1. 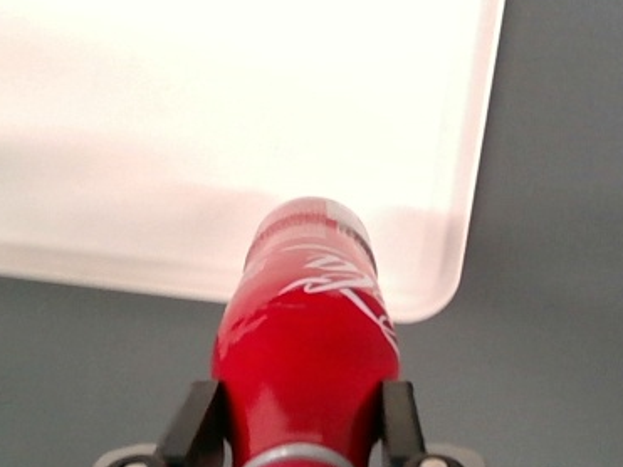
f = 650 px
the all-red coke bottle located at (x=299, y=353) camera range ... 0.16 metres
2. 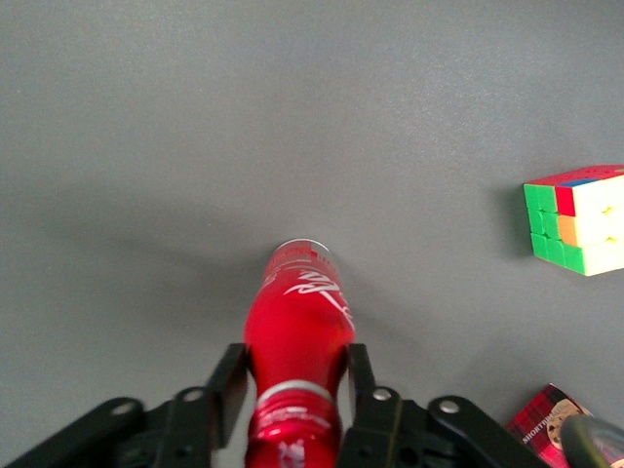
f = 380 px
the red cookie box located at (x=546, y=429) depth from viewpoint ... 0.28 metres
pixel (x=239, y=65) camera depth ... 0.26 metres
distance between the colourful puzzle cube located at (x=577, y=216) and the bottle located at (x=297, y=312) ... 0.19 metres
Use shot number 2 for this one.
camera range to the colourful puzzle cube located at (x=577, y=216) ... 0.23 metres
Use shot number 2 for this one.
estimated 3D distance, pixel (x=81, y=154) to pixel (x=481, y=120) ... 0.29 metres
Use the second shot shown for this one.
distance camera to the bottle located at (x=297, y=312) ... 0.16 metres
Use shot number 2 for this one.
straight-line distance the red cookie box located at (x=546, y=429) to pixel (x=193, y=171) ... 0.32 metres
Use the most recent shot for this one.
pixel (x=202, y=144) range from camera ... 0.27 metres
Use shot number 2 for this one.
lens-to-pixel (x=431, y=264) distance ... 0.29 metres
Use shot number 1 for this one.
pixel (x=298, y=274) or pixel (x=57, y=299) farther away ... pixel (x=57, y=299)
